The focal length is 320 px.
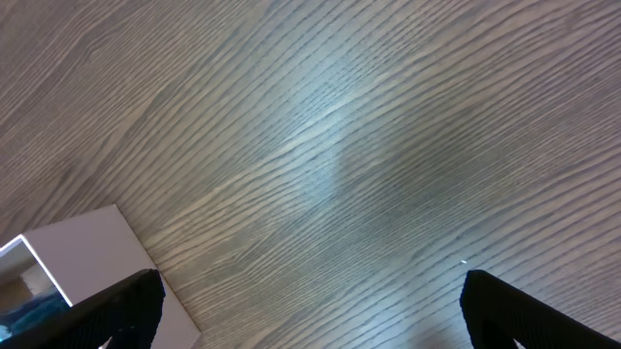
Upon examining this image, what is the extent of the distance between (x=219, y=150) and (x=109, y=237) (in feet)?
0.501

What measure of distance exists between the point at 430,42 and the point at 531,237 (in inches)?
8.07

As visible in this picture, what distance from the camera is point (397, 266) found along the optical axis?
1.050 feet

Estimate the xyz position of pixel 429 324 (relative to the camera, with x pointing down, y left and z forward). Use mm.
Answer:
(156, -126, 323)

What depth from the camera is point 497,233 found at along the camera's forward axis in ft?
0.978

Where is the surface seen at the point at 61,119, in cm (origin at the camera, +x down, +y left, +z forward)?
(-6.3, 28.9, 36.6)

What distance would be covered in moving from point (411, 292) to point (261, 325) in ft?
0.564

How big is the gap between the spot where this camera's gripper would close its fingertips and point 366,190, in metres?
0.228

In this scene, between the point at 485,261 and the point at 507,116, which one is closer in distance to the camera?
the point at 507,116

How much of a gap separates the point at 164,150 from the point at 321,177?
17.8cm

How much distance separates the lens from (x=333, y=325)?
0.342 meters

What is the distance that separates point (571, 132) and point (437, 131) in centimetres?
11.3

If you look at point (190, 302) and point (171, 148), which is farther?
point (190, 302)

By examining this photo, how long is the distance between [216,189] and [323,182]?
118 mm

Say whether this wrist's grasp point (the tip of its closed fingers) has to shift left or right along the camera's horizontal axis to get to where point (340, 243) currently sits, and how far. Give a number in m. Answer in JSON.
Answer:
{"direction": "right", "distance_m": 0.034}

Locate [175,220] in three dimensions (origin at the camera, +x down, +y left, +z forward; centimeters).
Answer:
(5.4, 15.1, 35.8)

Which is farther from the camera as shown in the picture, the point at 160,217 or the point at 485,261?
the point at 160,217

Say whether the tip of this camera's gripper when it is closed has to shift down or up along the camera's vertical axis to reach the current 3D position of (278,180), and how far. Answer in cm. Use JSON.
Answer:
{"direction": "up", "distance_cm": 2.7}

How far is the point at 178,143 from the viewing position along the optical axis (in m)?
0.344

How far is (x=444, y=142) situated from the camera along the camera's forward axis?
0.967 feet

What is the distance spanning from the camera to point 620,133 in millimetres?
269

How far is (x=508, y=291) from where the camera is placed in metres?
0.075

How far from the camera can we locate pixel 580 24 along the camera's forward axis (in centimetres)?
26.3

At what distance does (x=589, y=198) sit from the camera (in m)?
0.280

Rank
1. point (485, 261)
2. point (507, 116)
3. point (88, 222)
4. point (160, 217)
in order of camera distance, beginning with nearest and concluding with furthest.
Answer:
point (507, 116)
point (485, 261)
point (88, 222)
point (160, 217)

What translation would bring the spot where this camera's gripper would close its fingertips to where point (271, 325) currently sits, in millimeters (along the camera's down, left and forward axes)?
(138, 41, 261)

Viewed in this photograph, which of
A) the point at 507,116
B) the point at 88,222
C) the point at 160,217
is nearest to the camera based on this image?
the point at 507,116
